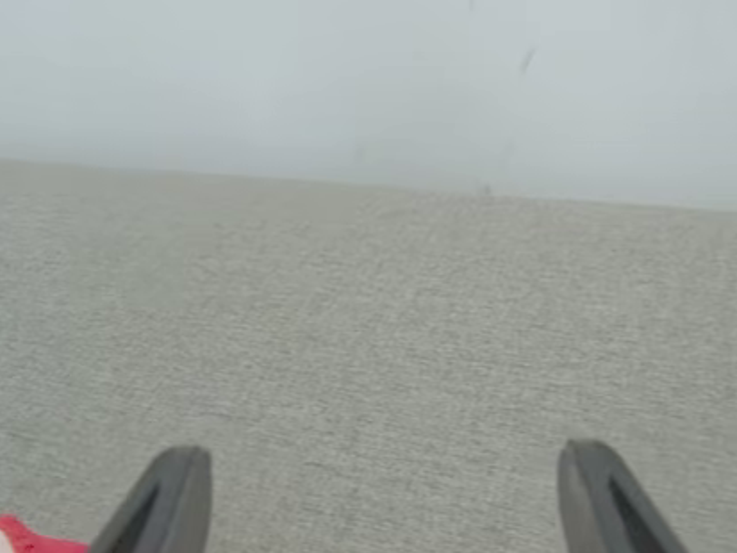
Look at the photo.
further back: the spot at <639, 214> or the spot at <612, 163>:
The spot at <612, 163>.
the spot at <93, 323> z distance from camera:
0.357 meters.
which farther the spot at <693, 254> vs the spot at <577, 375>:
The spot at <693, 254>.
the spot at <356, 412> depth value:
0.292 meters.
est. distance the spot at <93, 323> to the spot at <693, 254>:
0.242 meters.
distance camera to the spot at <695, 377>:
0.286 meters.
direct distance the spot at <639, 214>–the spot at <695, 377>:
0.121 meters.
